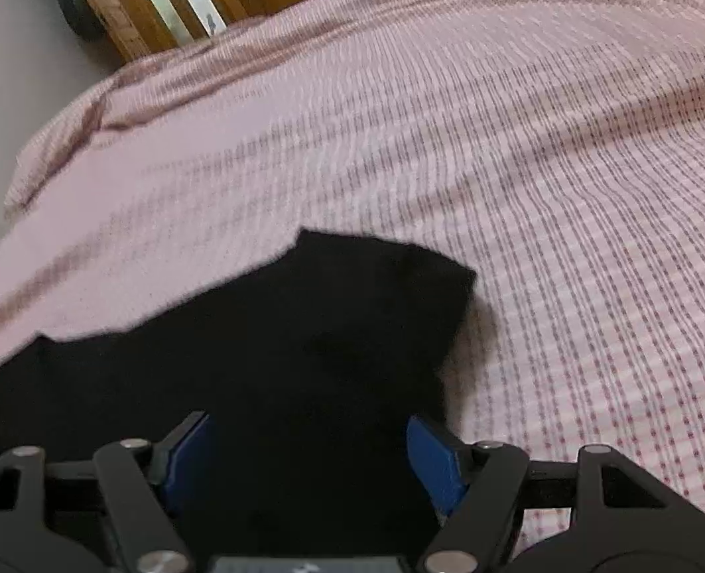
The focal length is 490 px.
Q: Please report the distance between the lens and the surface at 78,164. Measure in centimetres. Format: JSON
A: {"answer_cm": 91}
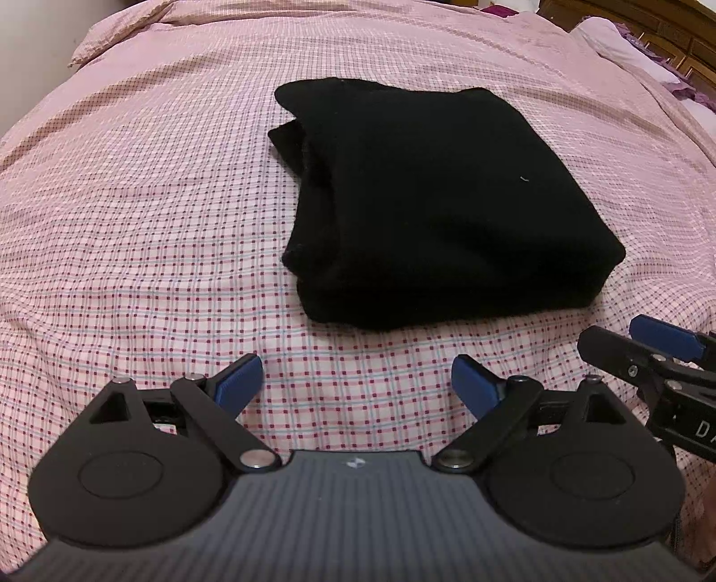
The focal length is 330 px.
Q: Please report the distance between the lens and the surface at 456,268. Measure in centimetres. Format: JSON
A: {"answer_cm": 15}
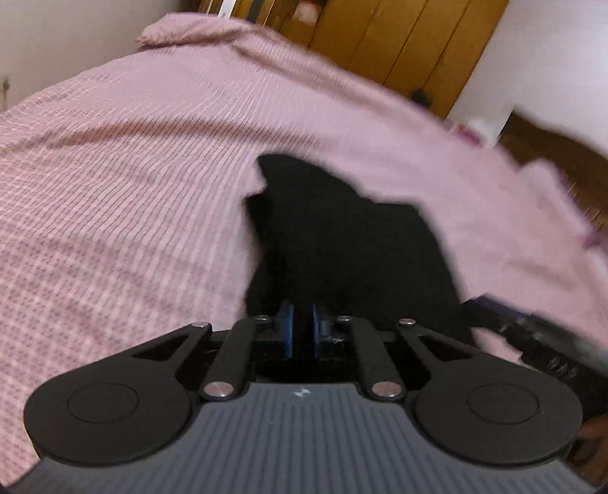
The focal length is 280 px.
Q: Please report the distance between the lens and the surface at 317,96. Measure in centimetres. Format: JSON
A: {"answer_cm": 76}
